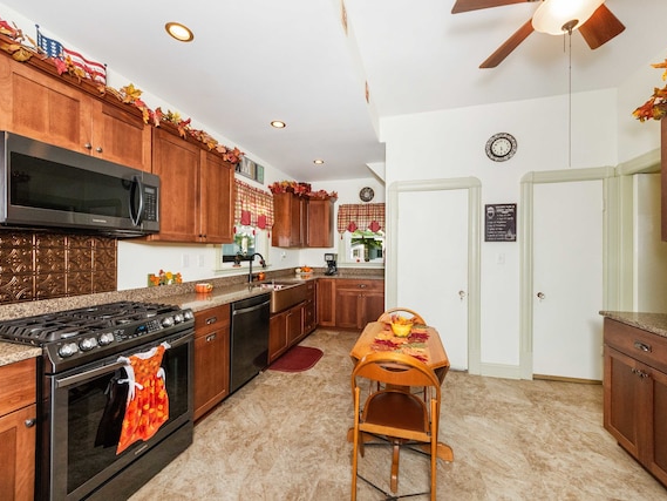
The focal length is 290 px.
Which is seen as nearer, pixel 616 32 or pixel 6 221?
pixel 6 221

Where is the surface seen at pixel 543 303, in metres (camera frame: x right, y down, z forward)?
(2.18, 0.55, 3.00)

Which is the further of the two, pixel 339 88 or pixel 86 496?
pixel 339 88

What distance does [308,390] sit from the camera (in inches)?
109

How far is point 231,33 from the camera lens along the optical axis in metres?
1.80

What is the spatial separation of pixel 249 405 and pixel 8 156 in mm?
2239

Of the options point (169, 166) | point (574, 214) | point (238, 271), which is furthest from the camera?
point (238, 271)

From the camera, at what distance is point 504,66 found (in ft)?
8.19

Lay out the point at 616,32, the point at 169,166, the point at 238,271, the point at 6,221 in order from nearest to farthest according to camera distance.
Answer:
1. the point at 6,221
2. the point at 616,32
3. the point at 169,166
4. the point at 238,271

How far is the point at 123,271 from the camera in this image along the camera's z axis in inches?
89.4

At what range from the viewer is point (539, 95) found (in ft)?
9.67

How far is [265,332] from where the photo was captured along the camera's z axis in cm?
308

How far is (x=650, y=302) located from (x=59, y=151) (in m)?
4.59

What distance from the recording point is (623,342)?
1.88 metres

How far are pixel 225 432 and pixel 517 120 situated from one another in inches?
156

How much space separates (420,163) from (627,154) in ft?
6.14

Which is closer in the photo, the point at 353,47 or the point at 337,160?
the point at 353,47

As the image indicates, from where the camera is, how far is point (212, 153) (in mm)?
2794

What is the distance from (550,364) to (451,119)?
2807mm

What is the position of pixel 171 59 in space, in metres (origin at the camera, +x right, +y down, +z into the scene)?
(-1.14, -1.34, 2.07)

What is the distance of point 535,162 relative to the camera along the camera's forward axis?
9.89 ft

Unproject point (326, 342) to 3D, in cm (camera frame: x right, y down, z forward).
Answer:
(-10, 133, 424)

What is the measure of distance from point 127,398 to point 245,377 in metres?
1.33
